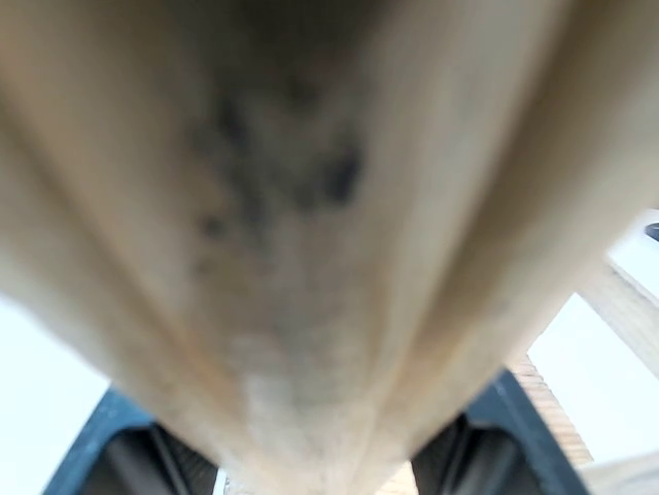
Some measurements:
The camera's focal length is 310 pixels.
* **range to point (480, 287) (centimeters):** 4.9
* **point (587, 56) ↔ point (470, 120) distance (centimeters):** 1.4
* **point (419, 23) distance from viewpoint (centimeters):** 3.3
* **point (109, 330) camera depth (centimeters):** 4.9
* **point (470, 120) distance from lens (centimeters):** 3.9
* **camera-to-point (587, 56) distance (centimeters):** 3.5
